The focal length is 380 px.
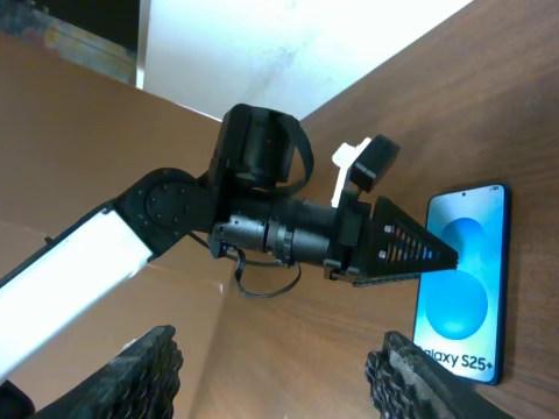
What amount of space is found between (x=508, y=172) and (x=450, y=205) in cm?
5.7

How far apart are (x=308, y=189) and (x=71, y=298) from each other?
1.580 feet

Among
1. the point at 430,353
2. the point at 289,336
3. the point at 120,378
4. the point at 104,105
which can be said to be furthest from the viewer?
the point at 104,105

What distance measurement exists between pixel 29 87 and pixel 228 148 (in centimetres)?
77.6

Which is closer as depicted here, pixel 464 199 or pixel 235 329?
pixel 464 199

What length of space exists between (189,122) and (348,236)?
0.777 m

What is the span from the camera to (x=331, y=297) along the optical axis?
20.09 inches

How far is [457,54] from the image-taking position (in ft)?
1.426

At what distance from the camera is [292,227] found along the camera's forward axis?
323 mm

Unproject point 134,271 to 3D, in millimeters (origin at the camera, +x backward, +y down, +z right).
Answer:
(-306, 51, -118)

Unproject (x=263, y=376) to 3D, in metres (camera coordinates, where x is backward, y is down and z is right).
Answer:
(-0.617, 0.273, -0.026)

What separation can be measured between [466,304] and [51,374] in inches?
35.05

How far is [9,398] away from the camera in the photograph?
31.7 cm

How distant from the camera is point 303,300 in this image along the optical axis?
0.580 metres

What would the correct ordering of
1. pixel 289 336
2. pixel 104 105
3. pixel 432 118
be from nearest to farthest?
pixel 432 118 → pixel 289 336 → pixel 104 105

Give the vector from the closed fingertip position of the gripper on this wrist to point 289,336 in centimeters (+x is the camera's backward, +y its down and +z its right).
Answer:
(-48.6, 16.1, 1.5)

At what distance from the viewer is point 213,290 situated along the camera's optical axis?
977mm

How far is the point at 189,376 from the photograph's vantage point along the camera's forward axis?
0.935 m

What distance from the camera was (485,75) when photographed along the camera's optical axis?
1.253ft

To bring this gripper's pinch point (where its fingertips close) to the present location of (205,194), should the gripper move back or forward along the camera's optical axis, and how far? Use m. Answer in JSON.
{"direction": "forward", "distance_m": 0.221}

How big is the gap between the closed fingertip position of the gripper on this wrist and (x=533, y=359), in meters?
0.243

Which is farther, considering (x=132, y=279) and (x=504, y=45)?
(x=132, y=279)

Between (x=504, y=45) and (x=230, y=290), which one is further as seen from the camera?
(x=230, y=290)

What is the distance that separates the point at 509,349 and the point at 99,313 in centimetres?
85.8

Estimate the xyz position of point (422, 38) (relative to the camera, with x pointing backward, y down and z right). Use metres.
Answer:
(-0.514, -0.234, 0.196)

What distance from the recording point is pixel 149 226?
305 millimetres

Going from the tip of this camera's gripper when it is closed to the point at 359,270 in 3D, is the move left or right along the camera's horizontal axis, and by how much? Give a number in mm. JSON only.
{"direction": "right", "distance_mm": 62}
